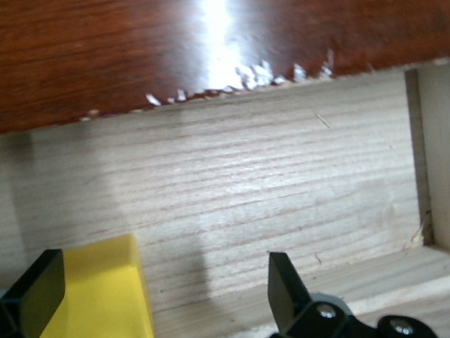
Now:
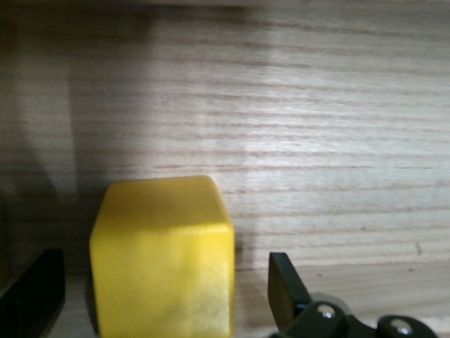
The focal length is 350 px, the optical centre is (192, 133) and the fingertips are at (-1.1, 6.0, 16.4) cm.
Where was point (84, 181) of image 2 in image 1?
[32, 256]
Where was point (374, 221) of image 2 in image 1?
[275, 244]
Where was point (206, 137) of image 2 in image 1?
[123, 203]
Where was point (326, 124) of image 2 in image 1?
[214, 175]
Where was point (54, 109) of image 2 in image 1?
[0, 204]
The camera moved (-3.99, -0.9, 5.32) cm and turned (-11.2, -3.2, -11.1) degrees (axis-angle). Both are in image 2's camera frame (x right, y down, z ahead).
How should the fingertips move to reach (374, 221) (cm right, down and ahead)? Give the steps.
Same point in image 1: (275, 244)
Lens distortion: small
Corrected for the turn = (275, 244) rotated by (11.2, 3.2, 11.1) degrees = (276, 189)
Parallax in x = 276 - 374 = -98 px
Pixels from centre = 276 - 192 = 84 px
Depth = (focal length * move right - pixels from centre * move ahead) / parallax = (350 * (-3.99) - 84 * 5.32) / (-98) = (-1396.5 - 446.88) / (-98) = -1843.38 / (-98) = 18.8 cm
Right of the camera = (x - centre x) * depth / focal length = (374 - 192) * 18.8 / 350 = 9.8 cm
Down from the camera = (y - centre y) * depth / focal length = (221 - 133) * 18.8 / 350 = 4.7 cm
Offset = (right, down, depth) - fingertips = (9.8, 4.7, 18.8) - (-1.1, 6.0, 16.4) = (10.9, -1.3, 2.4) cm
Between the fingers? no
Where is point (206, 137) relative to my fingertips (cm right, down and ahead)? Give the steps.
Same point in image 1: (123, 203)
Lens distortion: small
Corrected for the turn = (123, 203) rotated by (11.2, 3.2, 11.1) degrees = (139, 121)
Parallax in x = 139 - 206 = -67 px
Pixels from centre = 139 - 192 = -53 px
Depth = (focal length * move right - pixels from centre * move ahead) / parallax = (350 * (-3.99) - (-53) * 5.32) / (-67) = (-1396.5 - (-281.96)) / (-67) = -1114.54 / (-67) = 16.6 cm
Right of the camera = (x - centre x) * depth / focal length = (206 - 192) * 16.6 / 350 = 0.7 cm
Down from the camera = (y - centre y) * depth / focal length = (137 - 133) * 16.6 / 350 = 0.2 cm
Offset = (right, down, depth) - fingertips = (0.7, 0.2, 16.6) - (-1.1, 6.0, 16.4) = (1.8, -5.8, 0.2) cm
Between the fingers? no
